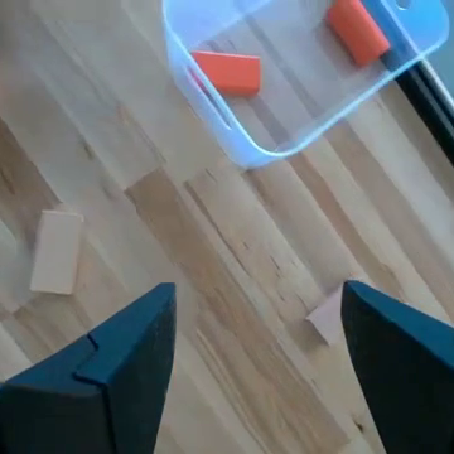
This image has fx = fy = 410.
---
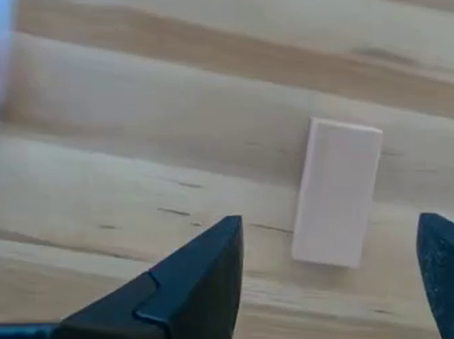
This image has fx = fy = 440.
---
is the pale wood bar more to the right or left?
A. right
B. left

A

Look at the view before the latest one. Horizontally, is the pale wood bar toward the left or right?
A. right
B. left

B

